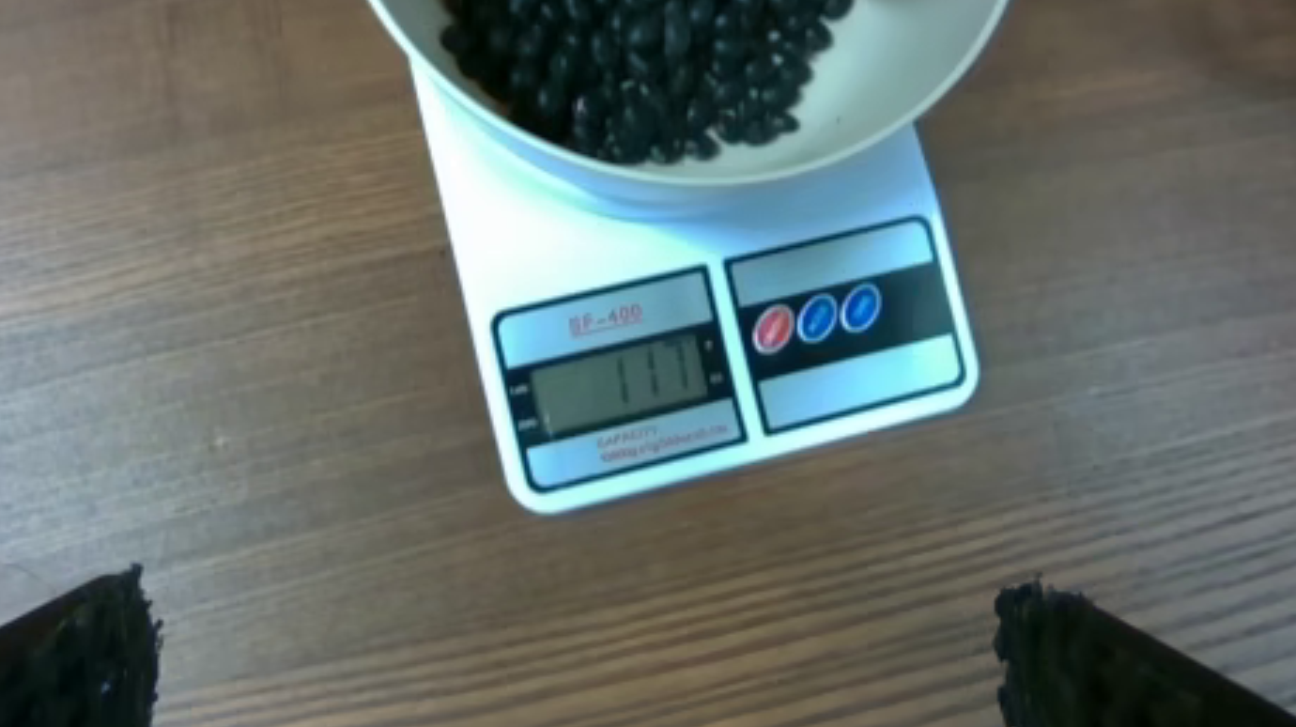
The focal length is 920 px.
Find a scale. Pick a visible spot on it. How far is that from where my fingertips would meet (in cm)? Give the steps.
Where the fingertips would meet: pixel (593, 633), depth: about 9.5 cm
Scale: pixel (700, 345), depth: about 27.9 cm
Ahead = object depth - fingertip depth = 27.9 - 9.5 = 18.4 cm
Right of the fingertips: about 3.1 cm
Down from the fingertips: about -2.3 cm
Total distance = sqrt(ahead^2 + right^2 + down^2) = sqrt(18.4^2 + 3.1^2 + (-2.3)^2) = 18.8 cm
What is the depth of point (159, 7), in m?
0.31
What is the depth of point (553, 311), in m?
0.28
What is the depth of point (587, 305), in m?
0.28
